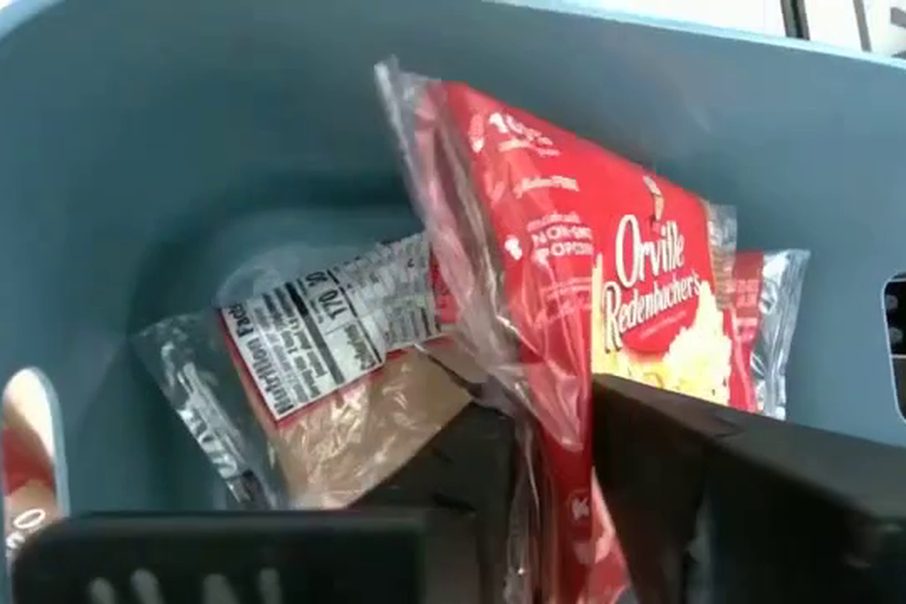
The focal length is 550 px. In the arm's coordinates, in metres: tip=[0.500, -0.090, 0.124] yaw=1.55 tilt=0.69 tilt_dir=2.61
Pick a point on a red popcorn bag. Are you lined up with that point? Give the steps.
Red popcorn bag: at (631, 287)
Where the gripper would land if it went straight down: (549, 402)
Gap right in the image ≈ 0.016 m
Gap up in the image ≈ 0.024 m
Image right, in the arm's axes = (cos(yaw), sin(yaw)) = (cos(1.55), sin(1.55)) = (0.021, 1.000)
Image up, in the arm's axes = (-sin(yaw), cos(yaw)) = (-1.000, 0.021)
Move = gap right * image right + gap up * image up = 0.016 * (0.021, 1.000) + 0.024 * (-1.000, 0.021) = (-0.024, 0.017) m
Goal = tip + move = (0.500, -0.090) + (-0.024, 0.017) = (0.476, -0.073) m
Length of the move = sqrt((-0.024)^2 + 0.017^2) = 0.029 m
Lined up (within 0.02 m)? 0.029 >= 0.02, so no
